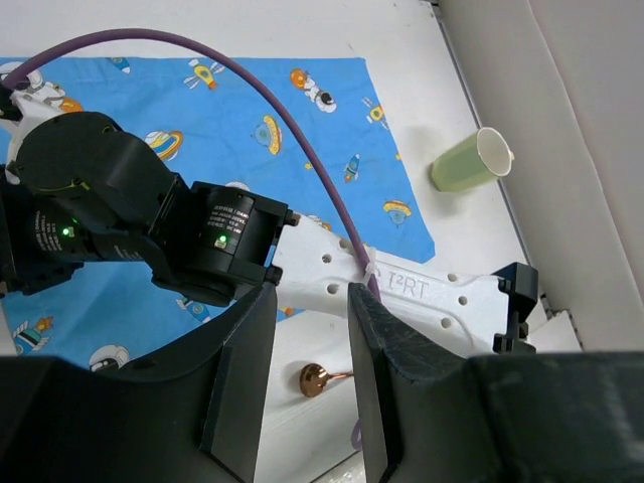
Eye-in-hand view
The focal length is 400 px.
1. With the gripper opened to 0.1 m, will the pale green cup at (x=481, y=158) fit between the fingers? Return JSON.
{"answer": true}
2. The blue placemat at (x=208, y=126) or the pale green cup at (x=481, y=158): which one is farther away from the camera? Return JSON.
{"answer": "pale green cup"}
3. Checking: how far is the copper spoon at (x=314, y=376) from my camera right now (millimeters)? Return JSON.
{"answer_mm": 473}
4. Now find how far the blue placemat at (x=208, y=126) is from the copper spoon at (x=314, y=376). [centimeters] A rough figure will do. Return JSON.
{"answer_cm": 34}
